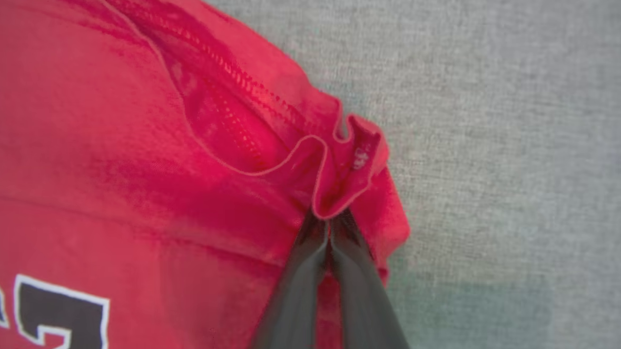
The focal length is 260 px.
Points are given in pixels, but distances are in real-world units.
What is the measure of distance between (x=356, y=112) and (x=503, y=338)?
9.7 centimetres

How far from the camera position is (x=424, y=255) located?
0.084 metres

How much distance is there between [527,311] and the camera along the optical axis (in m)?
0.086

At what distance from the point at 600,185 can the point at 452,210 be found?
0.052m

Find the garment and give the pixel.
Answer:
(112,175)

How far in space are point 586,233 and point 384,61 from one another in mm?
91

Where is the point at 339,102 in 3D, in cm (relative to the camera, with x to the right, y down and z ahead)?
(0.9, -2.1, 7.6)

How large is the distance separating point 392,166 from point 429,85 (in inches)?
1.04

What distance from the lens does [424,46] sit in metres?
0.075

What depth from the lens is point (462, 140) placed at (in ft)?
0.257

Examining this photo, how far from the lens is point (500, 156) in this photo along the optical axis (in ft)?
0.258

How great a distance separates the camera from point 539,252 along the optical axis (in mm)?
83

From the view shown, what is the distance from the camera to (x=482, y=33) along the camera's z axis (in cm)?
7.5

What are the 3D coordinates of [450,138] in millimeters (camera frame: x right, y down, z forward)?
(43, -11, 78)

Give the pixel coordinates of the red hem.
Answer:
[345,165]

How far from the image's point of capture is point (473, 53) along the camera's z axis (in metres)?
0.075
